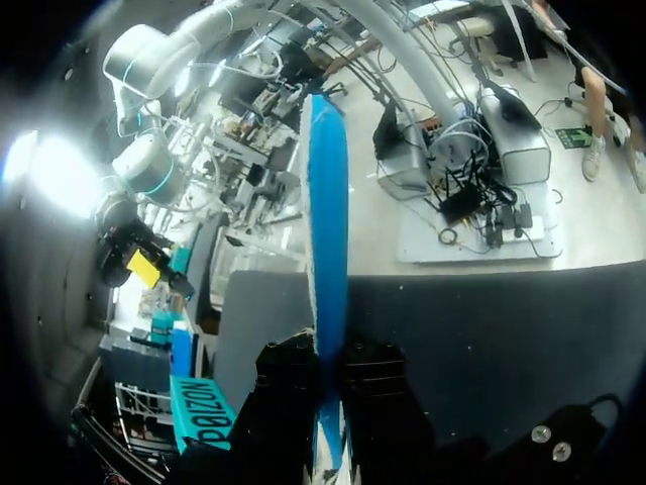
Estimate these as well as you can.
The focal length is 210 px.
> Tell me the distance from the viewpoint to the spot at pixel [347, 113].
(a) 197 centimetres
(b) 341 centimetres
a
> distance from camera to the spot at pixel [236, 80]?
(a) 137 centimetres
(b) 387 centimetres
(c) 231 centimetres
a
> Now determine: the spot at pixel [442, 364] or the spot at pixel [236, 210], which is farther from the camera?
(a) the spot at pixel [236, 210]
(b) the spot at pixel [442, 364]
a
> What's the depth of the spot at pixel [290, 229] in this frame?
(a) 195 centimetres
(b) 300 centimetres
a
